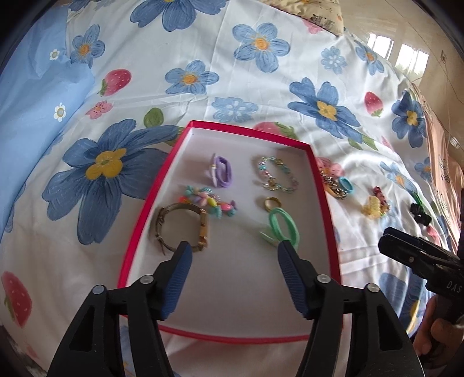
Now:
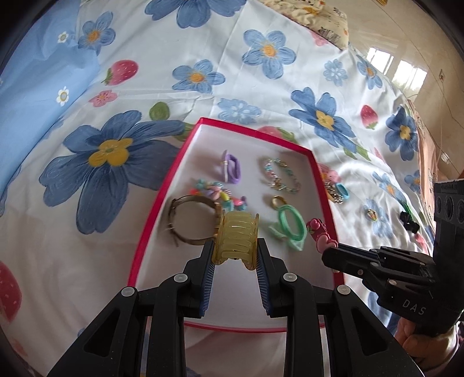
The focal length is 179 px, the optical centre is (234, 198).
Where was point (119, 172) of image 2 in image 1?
[114, 184]
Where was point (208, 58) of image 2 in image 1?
[199, 58]
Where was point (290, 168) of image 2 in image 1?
[287, 165]
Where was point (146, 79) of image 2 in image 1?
[139, 86]
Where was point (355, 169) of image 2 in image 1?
[361, 160]
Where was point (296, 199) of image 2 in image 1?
[292, 199]
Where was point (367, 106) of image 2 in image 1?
[370, 93]
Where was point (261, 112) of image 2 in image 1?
[257, 108]
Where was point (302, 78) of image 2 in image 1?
[299, 69]
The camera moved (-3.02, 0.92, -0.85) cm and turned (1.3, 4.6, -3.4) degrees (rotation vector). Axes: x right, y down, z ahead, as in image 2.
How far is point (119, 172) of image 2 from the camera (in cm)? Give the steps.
In image 1: (114, 184)
Lens distortion: too large to triangulate
Estimated depth ≈ 21.7 cm
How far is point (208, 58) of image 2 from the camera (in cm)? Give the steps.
In image 1: (199, 58)
Lens distortion: too large to triangulate
Estimated depth ≈ 38.4 cm
